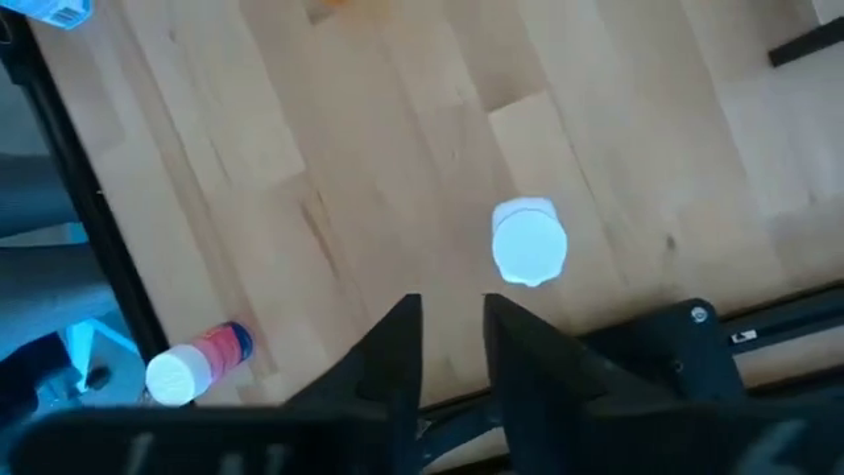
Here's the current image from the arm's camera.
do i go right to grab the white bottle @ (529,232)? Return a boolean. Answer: true
